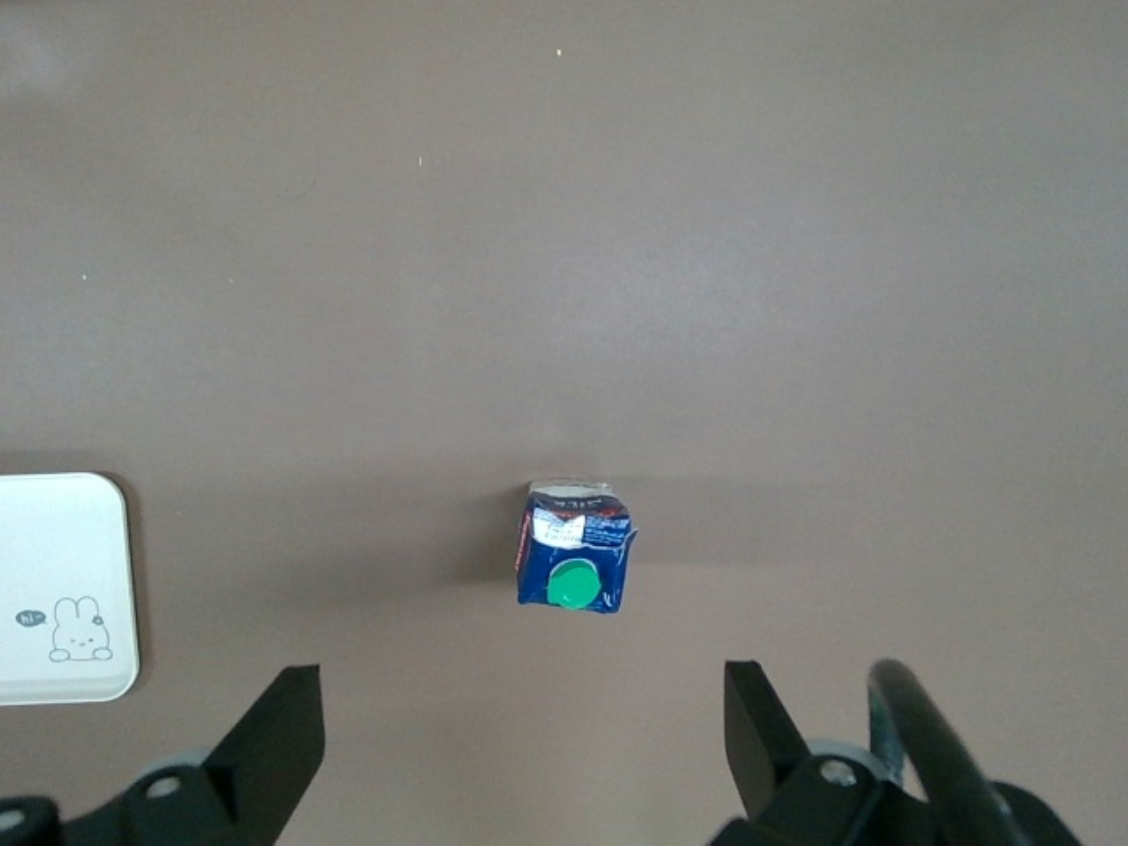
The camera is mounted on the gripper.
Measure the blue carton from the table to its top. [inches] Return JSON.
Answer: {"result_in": 8.2}
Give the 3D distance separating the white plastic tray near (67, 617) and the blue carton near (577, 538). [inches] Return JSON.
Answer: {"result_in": 21.1}
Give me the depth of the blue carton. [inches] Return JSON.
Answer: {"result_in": 17.2}
